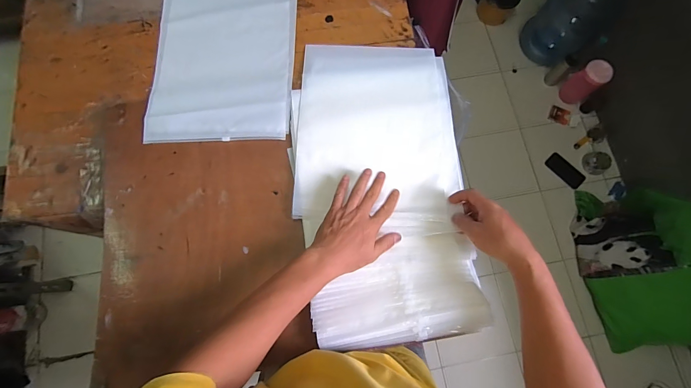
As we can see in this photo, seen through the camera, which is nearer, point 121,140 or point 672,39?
point 121,140

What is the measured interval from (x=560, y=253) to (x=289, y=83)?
1369mm

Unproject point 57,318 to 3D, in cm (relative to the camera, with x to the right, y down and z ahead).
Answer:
(-118.8, 51.4, 131.9)

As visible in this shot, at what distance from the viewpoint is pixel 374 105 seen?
58.9 cm

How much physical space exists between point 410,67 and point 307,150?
10.03 inches

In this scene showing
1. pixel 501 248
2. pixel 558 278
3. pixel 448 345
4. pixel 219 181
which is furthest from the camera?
pixel 558 278

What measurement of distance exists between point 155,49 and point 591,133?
1.727 metres

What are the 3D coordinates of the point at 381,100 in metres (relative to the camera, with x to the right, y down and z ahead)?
(0.066, -0.174, 0.591)

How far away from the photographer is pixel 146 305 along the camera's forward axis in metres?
0.496

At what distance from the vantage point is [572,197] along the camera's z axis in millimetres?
1415

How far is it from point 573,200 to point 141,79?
5.340 ft

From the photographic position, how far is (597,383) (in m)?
0.341

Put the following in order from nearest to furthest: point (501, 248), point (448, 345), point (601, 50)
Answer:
1. point (501, 248)
2. point (448, 345)
3. point (601, 50)

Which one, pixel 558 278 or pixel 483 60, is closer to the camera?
pixel 558 278

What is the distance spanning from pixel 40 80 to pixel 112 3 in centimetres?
20.3

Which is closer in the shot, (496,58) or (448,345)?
(448,345)

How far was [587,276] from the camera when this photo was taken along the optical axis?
4.357 feet

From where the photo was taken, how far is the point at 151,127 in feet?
1.857

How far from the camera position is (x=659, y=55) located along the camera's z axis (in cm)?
136.8

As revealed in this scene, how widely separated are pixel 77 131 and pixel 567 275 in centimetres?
169.5

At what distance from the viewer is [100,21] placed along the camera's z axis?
626 mm

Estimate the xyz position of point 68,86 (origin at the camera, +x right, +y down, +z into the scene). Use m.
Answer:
(-0.512, -0.199, 0.592)

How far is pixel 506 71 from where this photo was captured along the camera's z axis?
5.141 ft
